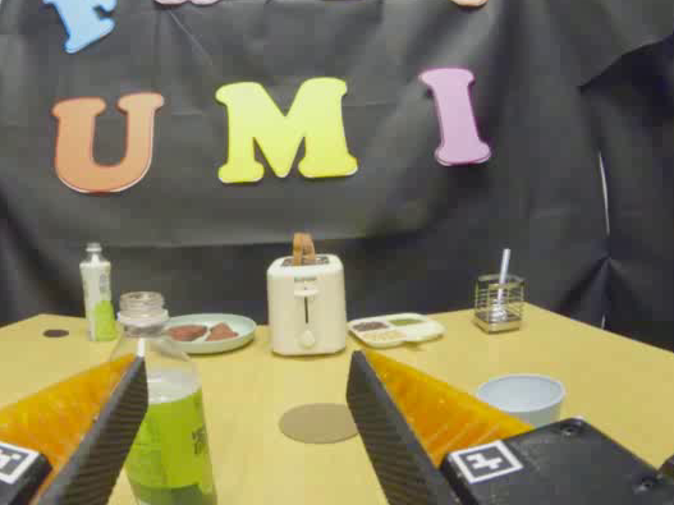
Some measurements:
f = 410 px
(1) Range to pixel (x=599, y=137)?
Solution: 100.5 centimeters
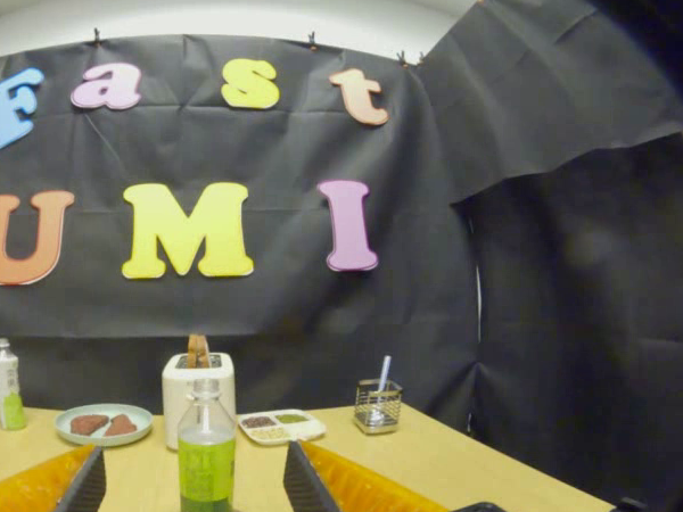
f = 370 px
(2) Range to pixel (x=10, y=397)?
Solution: 39.8 centimeters
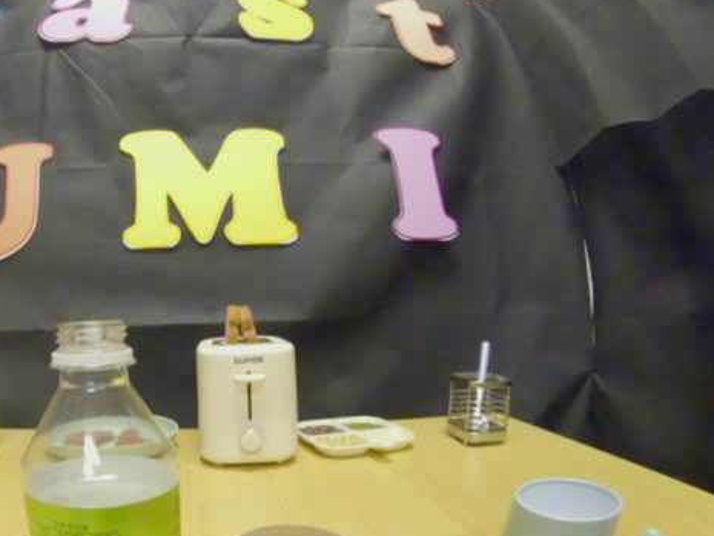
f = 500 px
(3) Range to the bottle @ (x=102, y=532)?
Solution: 11.1 centimeters
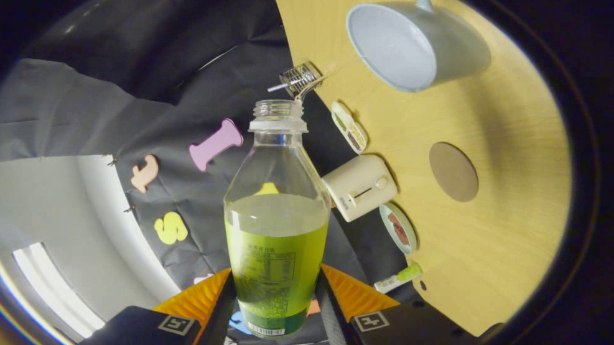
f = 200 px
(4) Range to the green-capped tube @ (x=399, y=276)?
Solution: 51.7 centimeters
